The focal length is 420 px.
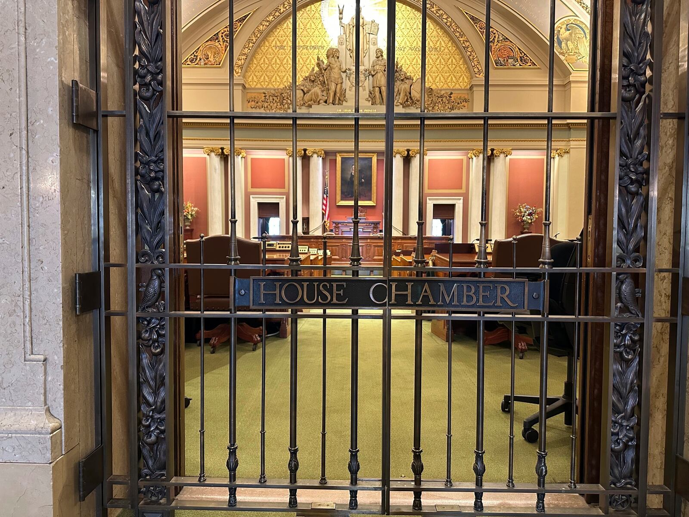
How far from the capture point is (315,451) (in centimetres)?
251

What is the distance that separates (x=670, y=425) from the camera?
179cm

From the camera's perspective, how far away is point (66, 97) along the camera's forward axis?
1.62 meters

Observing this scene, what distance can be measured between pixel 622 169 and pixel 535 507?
154cm

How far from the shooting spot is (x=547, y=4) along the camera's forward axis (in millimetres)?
9336

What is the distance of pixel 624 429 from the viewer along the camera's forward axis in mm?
1830

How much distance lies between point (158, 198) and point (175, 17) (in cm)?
93

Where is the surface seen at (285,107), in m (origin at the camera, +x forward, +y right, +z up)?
(12.45, -1.74, 4.48)

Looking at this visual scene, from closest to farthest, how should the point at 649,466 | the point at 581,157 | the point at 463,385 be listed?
1. the point at 649,466
2. the point at 463,385
3. the point at 581,157

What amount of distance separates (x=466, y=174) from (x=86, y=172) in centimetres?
1255

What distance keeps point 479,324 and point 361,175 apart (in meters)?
11.3

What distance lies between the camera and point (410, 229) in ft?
43.0

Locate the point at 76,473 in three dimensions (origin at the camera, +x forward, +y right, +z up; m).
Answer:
(1.69, -1.08, -0.86)

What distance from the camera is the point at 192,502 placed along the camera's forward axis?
1.88m

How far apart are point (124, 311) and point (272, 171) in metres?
11.7

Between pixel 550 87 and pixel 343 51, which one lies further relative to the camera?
pixel 343 51

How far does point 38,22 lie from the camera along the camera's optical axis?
1.55 m

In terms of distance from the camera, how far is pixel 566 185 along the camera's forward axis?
461 inches

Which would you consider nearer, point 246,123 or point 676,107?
point 676,107

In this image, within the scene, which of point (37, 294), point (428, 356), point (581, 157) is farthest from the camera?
point (581, 157)

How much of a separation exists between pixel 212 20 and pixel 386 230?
39.0 feet

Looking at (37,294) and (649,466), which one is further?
(649,466)

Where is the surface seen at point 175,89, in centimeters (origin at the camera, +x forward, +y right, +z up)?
(209, -84, 84)
